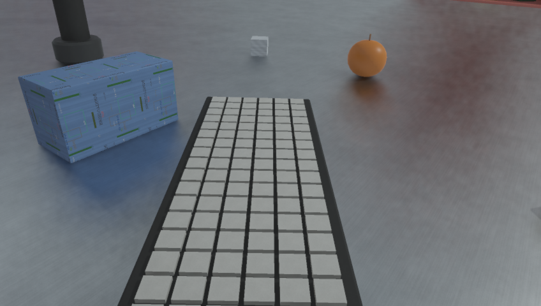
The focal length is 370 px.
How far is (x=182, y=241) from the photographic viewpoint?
232mm

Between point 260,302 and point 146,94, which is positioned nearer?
point 260,302

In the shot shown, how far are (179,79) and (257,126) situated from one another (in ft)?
0.78

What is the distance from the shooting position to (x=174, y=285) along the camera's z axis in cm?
20.5

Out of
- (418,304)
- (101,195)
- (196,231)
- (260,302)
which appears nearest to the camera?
(260,302)

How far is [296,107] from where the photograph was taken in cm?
43.3

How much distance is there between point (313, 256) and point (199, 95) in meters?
0.34

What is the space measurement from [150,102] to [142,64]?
0.131ft

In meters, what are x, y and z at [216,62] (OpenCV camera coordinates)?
(-0.095, -0.160, 0.656)

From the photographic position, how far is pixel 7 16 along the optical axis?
1.00 meters

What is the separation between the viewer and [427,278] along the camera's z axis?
233 millimetres

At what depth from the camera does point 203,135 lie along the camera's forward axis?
36.3 cm

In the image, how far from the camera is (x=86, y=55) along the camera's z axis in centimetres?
62.0

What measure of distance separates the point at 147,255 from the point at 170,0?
1.34 meters

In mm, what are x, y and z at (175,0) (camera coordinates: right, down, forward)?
(-351, -566, 1379)

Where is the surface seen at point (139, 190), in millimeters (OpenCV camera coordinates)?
(-109, 31, 308)

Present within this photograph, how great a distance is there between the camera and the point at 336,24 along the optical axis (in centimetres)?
101.9

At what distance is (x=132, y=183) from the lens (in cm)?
31.7

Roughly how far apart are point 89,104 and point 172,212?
153mm

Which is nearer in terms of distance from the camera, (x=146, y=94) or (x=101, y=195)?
(x=101, y=195)

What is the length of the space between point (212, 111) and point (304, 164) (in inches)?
5.72

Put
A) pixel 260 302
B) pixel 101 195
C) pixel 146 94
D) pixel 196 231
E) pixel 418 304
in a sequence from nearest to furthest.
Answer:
1. pixel 260 302
2. pixel 418 304
3. pixel 196 231
4. pixel 101 195
5. pixel 146 94
